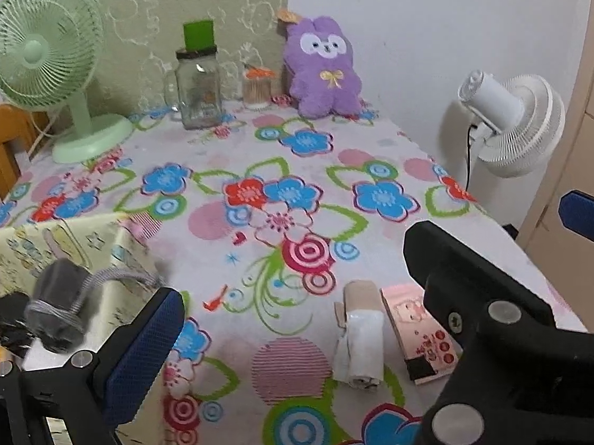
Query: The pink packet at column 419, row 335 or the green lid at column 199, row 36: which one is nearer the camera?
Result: That would be the pink packet.
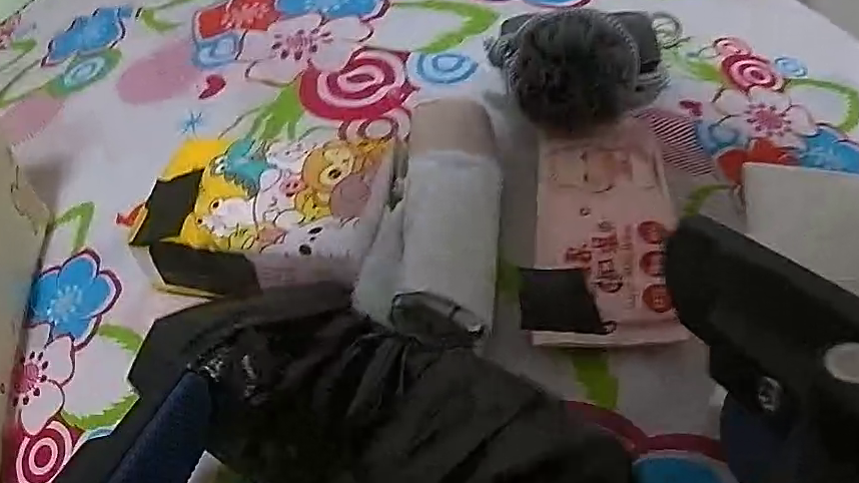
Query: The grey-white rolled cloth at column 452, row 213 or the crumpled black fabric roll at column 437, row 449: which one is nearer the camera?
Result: That would be the crumpled black fabric roll.
